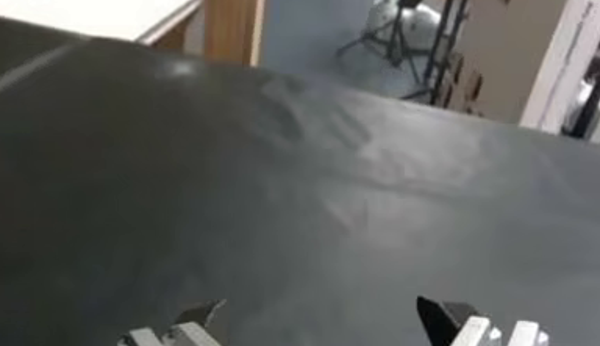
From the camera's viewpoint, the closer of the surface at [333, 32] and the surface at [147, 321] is the surface at [147, 321].
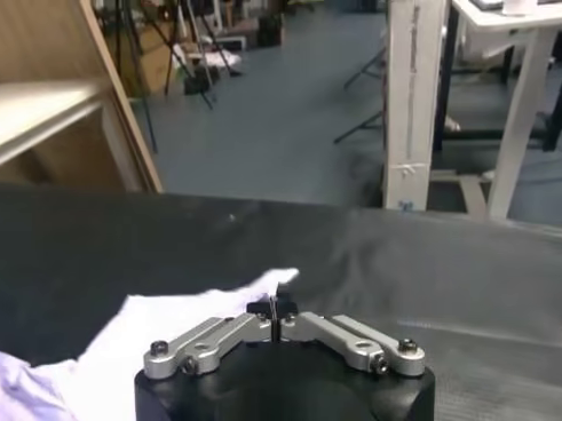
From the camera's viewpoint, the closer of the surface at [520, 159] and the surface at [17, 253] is the surface at [17, 253].
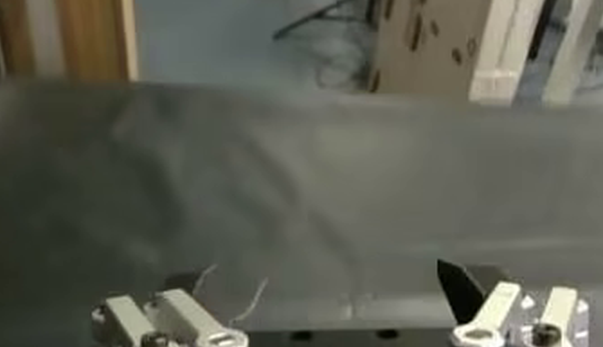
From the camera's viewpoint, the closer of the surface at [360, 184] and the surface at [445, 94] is the surface at [360, 184].
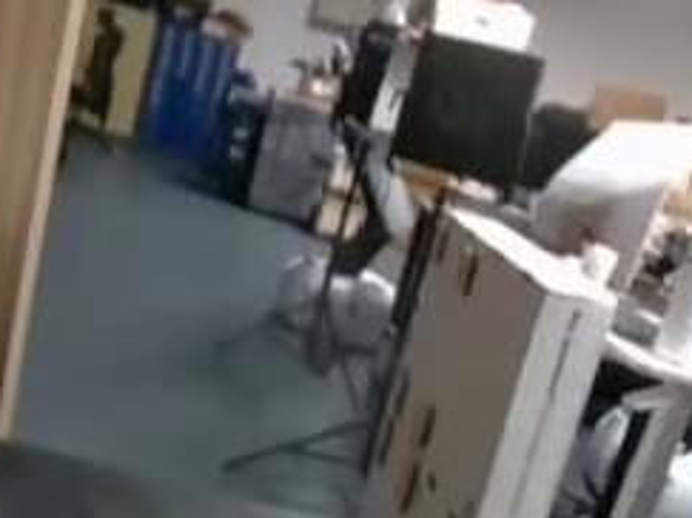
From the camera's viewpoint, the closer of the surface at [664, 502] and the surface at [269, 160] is the surface at [664, 502].
